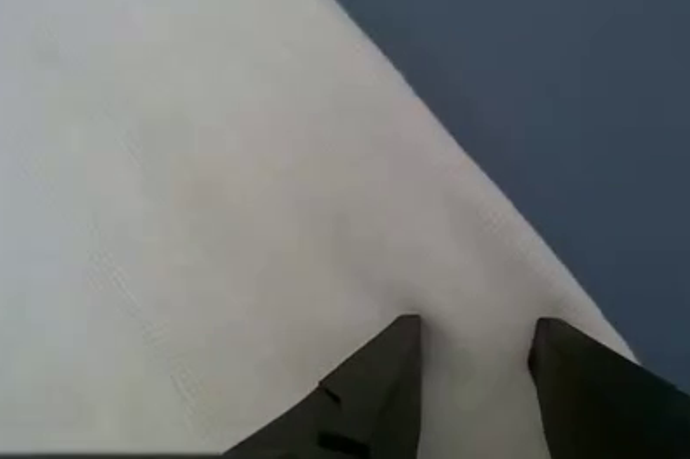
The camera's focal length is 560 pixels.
the white cloth seen at (174,192) vertical misalignment, end effector frame: up by 2.6 cm
the white cloth seen at (174,192) left or right of hand: left
the white cloth seen at (174,192) along-axis distance ahead of gripper: 1.5 cm
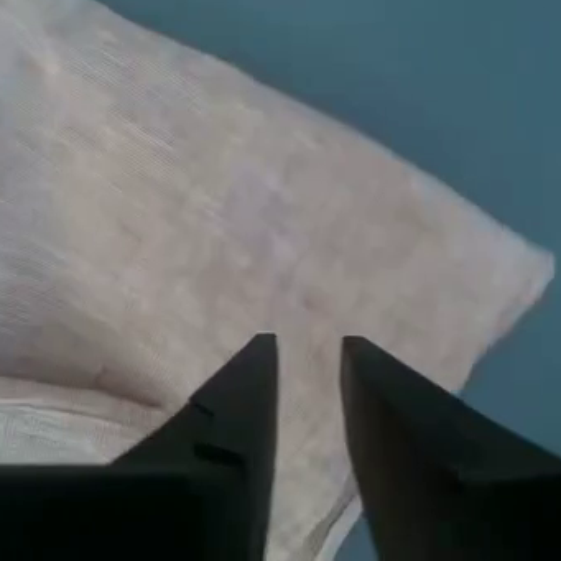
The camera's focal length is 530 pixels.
the cloth seen at (43,208) vertical misalignment, end effector frame: up by 1.5 cm
the cloth seen at (43,208) left or right of hand: left
the cloth seen at (43,208) along-axis distance ahead of gripper: 6.6 cm
